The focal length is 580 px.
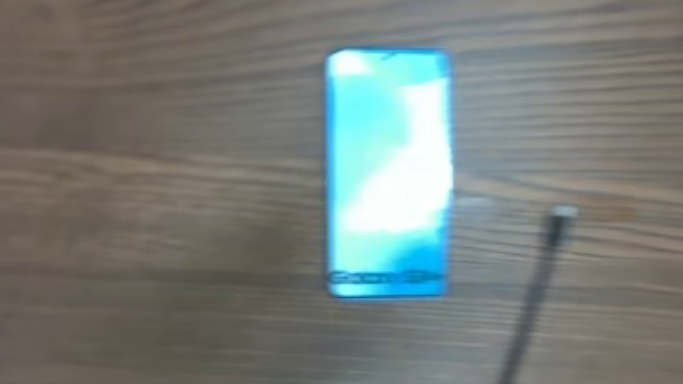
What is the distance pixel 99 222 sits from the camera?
0.383 metres

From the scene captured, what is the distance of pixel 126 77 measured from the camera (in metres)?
0.386

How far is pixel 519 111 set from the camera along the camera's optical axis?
380mm

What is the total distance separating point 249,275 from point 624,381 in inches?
10.45

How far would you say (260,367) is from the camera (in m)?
0.379

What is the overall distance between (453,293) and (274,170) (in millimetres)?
142

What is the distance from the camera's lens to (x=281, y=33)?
1.263ft

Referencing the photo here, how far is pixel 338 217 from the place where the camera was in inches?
14.76

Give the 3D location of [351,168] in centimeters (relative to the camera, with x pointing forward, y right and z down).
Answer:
(37.5, 0.7, -1.4)

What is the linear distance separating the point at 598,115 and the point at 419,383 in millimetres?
217

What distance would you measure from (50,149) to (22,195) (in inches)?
1.34

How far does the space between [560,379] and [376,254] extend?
15.4cm

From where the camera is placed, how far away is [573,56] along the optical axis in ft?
1.249

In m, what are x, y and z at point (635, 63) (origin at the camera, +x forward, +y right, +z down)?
(0.380, 0.199, -0.088)

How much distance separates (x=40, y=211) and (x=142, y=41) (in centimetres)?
12.4

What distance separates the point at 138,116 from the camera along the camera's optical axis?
385 millimetres

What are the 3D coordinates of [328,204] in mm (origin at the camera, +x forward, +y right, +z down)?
(380, -8, 9)

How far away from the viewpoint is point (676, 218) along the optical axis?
1.233 feet
